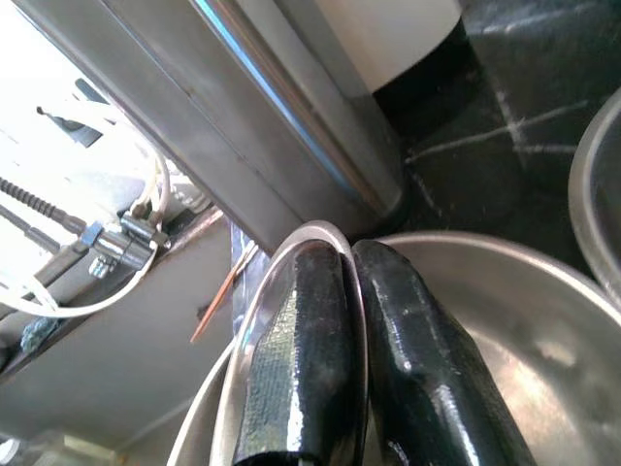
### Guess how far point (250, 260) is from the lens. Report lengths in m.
About 0.322 m from the camera.

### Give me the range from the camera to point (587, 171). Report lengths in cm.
Roughly 14.5 cm from the viewpoint.

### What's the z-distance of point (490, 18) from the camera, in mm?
341 mm.

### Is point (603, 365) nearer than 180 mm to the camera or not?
Yes

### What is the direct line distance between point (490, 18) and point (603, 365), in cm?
The distance is about 32.9 cm.

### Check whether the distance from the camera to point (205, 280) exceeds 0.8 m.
No

